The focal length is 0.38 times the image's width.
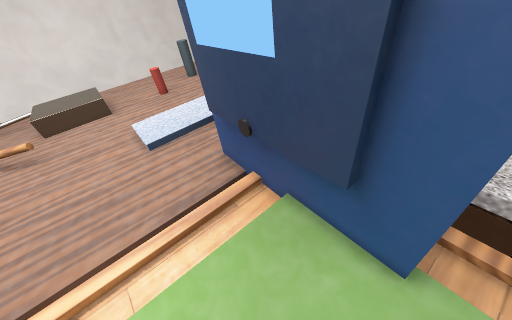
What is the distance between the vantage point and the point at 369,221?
0.44m

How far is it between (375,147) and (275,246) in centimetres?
34.2

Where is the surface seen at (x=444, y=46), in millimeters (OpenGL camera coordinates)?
(203, 122, -223)

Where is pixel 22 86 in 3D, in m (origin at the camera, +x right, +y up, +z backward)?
(-3.377, 1.063, -3.001)

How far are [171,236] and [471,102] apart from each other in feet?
2.26

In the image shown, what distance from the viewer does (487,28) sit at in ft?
0.64

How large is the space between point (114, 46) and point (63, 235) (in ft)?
12.71

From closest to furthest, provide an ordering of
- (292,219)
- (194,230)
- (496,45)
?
1. (496,45)
2. (292,219)
3. (194,230)

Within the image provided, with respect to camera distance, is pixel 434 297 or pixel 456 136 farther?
pixel 434 297

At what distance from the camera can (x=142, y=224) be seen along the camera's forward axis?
2.301ft

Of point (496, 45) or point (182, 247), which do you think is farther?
point (182, 247)

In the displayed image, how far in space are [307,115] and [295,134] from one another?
63mm

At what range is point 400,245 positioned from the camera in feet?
1.33

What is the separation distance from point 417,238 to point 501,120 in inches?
9.35

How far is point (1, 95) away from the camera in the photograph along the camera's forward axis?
291.4 centimetres

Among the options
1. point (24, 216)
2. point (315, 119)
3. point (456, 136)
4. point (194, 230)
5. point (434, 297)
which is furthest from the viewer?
point (24, 216)

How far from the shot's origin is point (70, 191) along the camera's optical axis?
0.88m

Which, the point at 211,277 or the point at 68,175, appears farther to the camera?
the point at 68,175

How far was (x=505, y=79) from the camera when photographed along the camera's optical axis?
20.2 centimetres

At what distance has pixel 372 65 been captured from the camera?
0.851 ft

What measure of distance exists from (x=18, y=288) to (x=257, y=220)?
70.0 centimetres

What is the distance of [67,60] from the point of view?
3.17 meters

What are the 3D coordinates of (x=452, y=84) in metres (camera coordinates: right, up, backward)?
(0.221, 0.085, -0.233)
